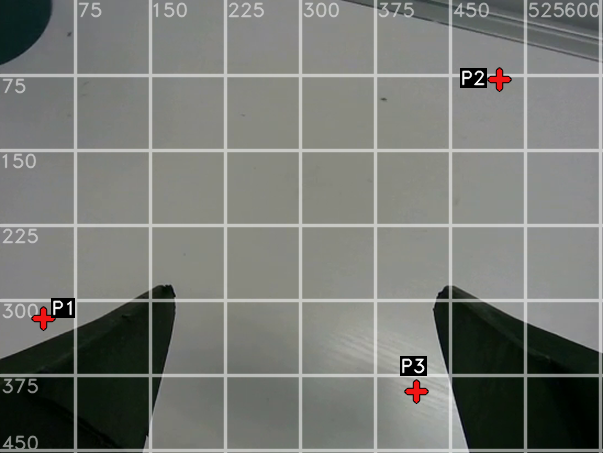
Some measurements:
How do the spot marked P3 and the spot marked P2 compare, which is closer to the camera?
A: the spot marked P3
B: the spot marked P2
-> A
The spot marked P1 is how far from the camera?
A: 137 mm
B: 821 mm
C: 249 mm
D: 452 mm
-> D
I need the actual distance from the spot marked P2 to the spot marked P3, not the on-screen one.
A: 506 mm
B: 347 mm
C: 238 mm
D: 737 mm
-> B
